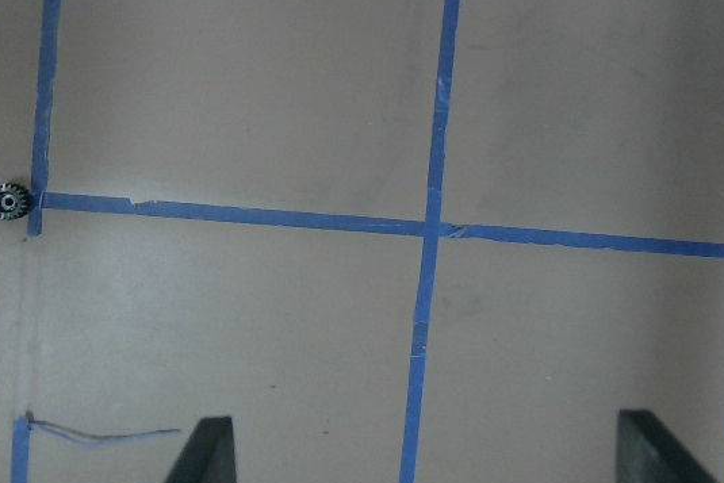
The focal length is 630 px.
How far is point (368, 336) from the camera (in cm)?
41.4
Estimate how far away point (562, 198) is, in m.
0.421
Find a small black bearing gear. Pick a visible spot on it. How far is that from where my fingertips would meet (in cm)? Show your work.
Where the fingertips would meet: at (421, 426), depth ≈ 16.0 cm
Small black bearing gear: at (10, 199), depth ≈ 38.1 cm
Forward = object depth − fingertip depth = 38.1 − 16.0 = 22.1 cm
Right of the fingertips ≈ -23.3 cm
Down from the fingertips ≈ -5.8 cm
Straight-line distance = √(forward² + right² + down²) = √(22.1² + (-23.3)² + (-5.8)²) = 32.6 cm
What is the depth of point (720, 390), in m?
0.444
